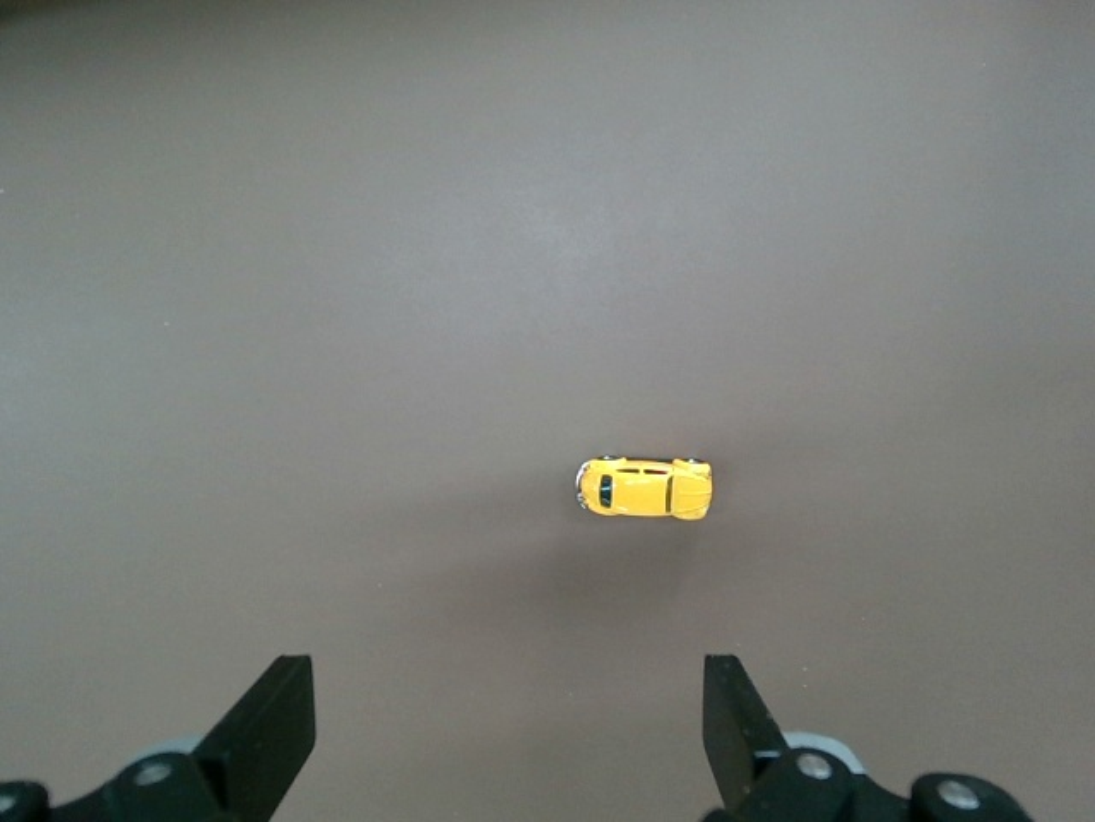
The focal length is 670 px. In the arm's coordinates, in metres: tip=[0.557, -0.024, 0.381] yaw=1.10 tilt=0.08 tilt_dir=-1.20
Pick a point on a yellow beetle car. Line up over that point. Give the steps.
Yellow beetle car: at (613, 487)
Where the gripper would land: (566, 422)
Gap right in the picture ≈ 0.037 m
Gap up in the picture ≈ -0.047 m
Picture right, in the arm's axes = (cos(yaw), sin(yaw)) = (cos(1.10), sin(1.10)) = (0.454, 0.891)
Picture up, in the arm's axes = (-sin(yaw), cos(yaw)) = (-0.891, 0.454)
Move = gap right · picture right + gap up · picture up = 0.037 · (0.454, 0.891) + (-0.047) · (-0.891, 0.454) = (0.059, 0.012) m
Goal = tip + move = (0.557, -0.024) + (0.059, 0.012) = (0.616, -0.012) m
Distance to move = √(0.059² + 0.012²) = 0.060 m
Lined up before moving (within 0.02 m)? 0.060 ≥ 0.02, so no
